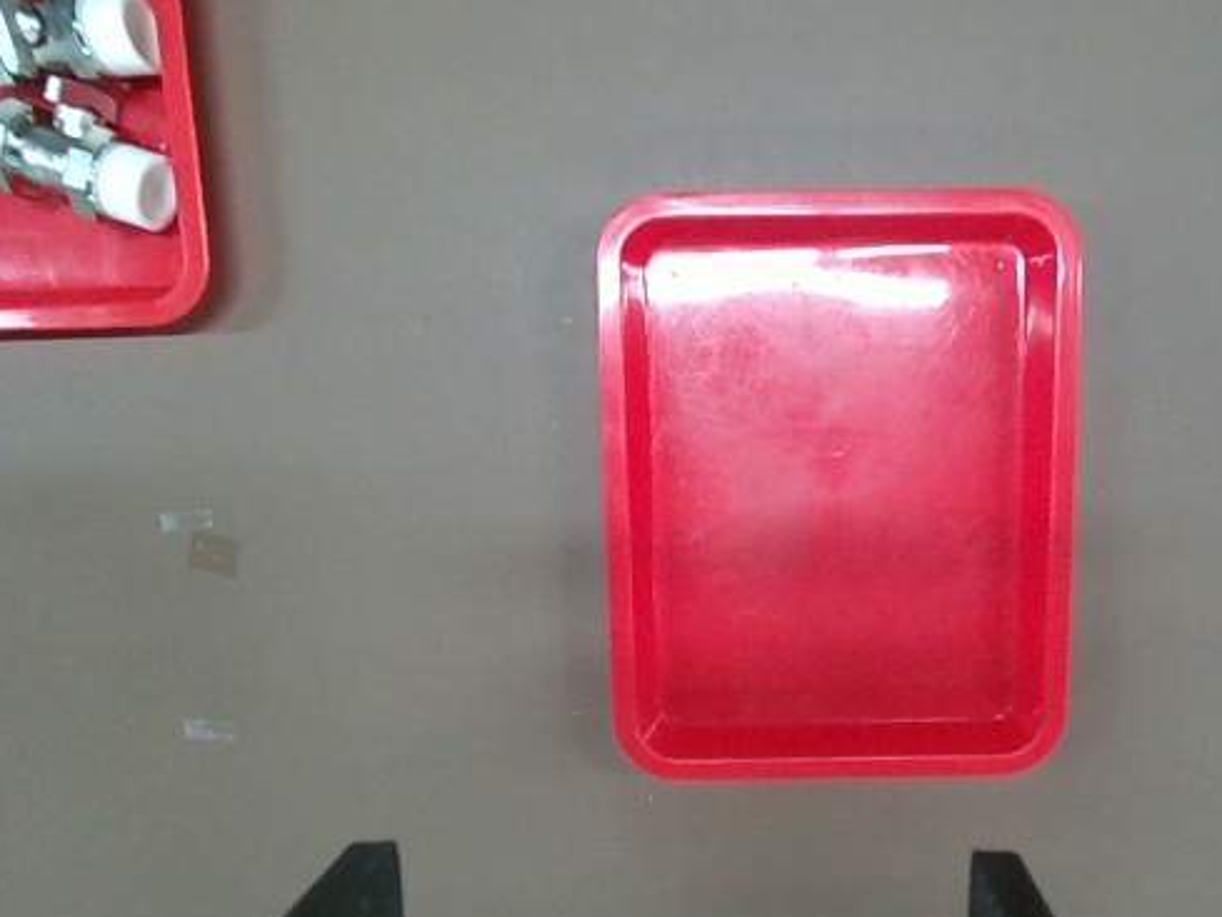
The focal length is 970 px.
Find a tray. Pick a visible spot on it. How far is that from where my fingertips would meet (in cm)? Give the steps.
Where the fingertips would meet: at (694, 870), depth ~ 16.4 cm
Tray: at (838, 490), depth ~ 56.9 cm
Ahead = object depth - fingertip depth = 56.9 - 16.4 = 40.5 cm
Right of the fingertips ~ 5.8 cm
Down from the fingertips ~ -7.6 cm
Distance = sqrt(ahead**2 + right**2 + down**2) = sqrt(40.5**2 + 5.8**2 + (-7.6)**2) = 41.6 cm
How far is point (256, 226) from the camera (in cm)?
54.8
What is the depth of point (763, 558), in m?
0.576
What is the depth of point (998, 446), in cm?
56.5
